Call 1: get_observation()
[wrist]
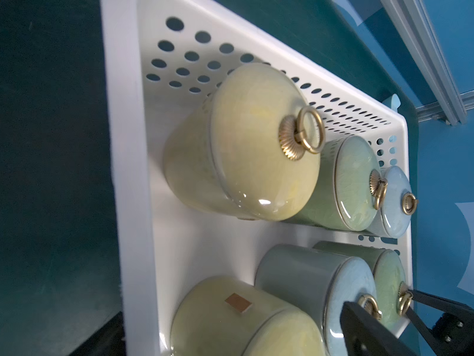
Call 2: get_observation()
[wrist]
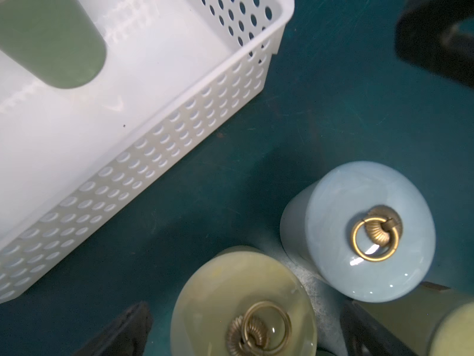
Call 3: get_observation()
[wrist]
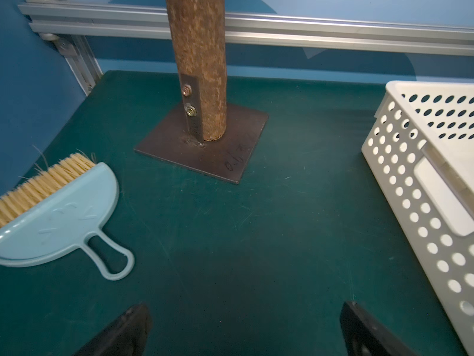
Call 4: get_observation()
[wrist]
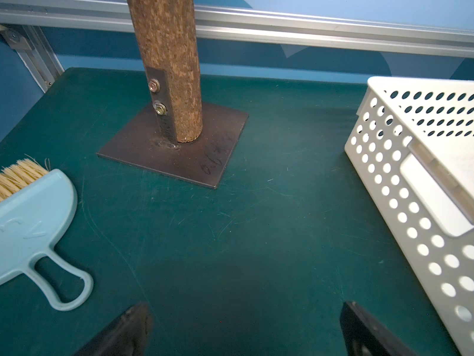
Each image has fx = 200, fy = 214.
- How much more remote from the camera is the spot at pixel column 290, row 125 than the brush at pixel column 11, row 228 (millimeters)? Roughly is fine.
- about 122 millimetres
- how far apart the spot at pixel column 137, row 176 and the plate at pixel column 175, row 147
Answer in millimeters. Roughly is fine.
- about 52 millimetres
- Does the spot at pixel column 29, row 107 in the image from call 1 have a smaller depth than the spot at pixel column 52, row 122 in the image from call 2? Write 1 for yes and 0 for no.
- 1
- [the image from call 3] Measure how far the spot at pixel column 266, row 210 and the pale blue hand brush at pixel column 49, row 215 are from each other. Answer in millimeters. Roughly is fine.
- about 207 millimetres
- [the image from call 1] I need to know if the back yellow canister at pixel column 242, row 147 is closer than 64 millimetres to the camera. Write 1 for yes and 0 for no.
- 0
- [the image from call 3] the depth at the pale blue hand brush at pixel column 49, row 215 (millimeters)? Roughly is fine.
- about 193 millimetres
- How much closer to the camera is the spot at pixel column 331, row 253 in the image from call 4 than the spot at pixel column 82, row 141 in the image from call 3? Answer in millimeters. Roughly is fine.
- 97 millimetres
